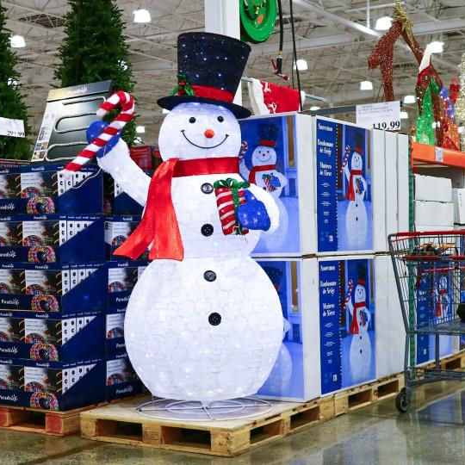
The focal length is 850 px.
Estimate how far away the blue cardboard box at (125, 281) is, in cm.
489.5
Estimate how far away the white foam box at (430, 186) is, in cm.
659.0
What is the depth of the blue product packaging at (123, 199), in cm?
496.1
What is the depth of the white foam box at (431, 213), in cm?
657.0
